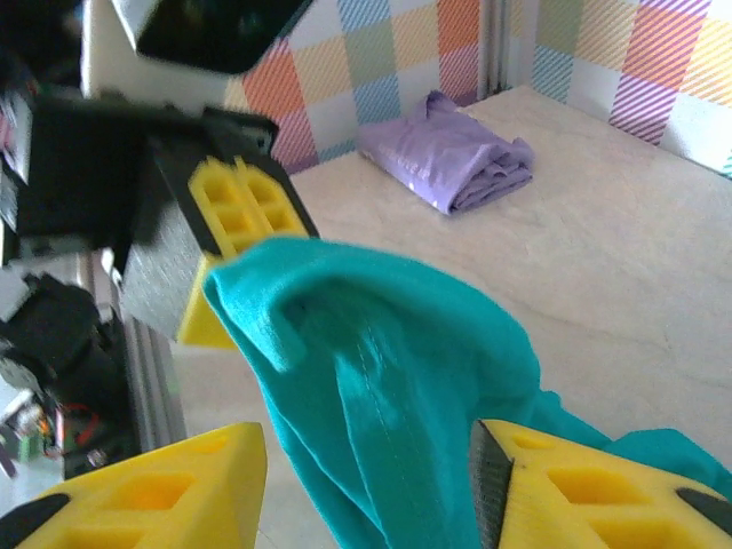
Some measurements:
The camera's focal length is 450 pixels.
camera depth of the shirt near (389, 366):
4.4 inches
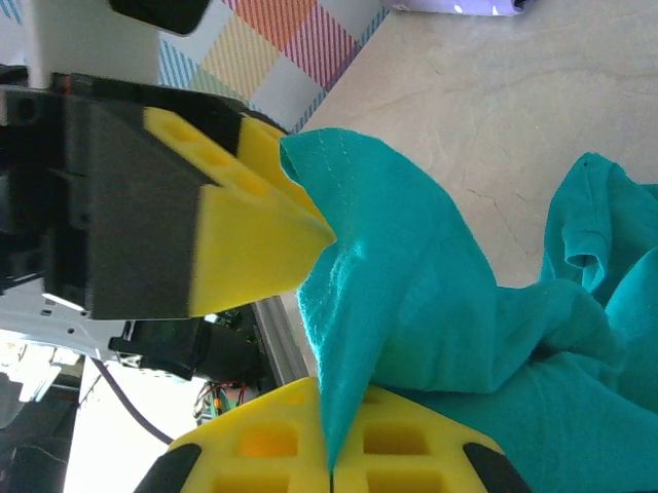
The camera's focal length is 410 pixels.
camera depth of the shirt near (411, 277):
3.2 inches
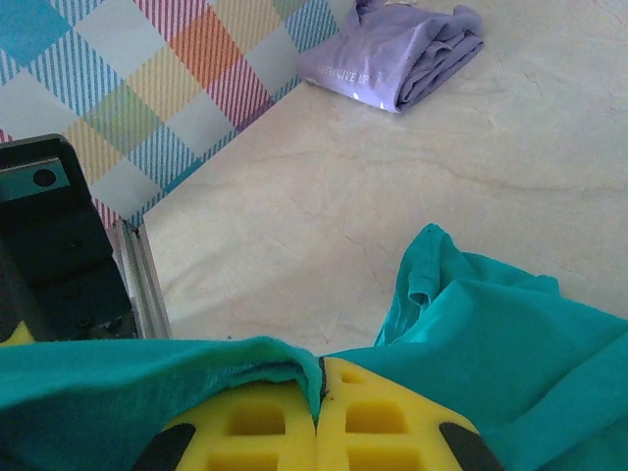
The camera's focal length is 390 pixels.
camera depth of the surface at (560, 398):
7.9 inches
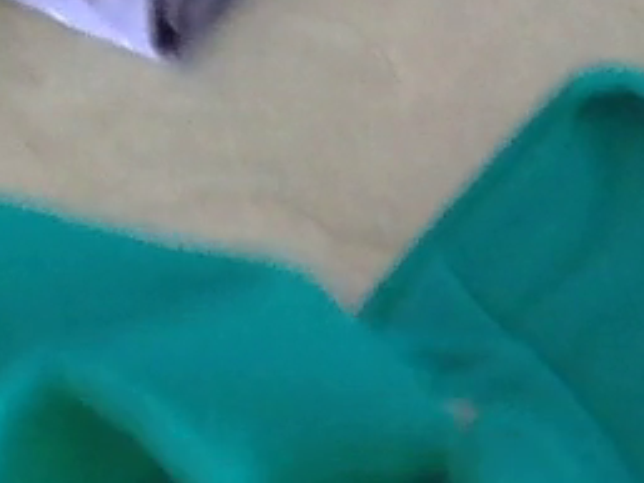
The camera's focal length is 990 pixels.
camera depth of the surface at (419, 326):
13.4 inches
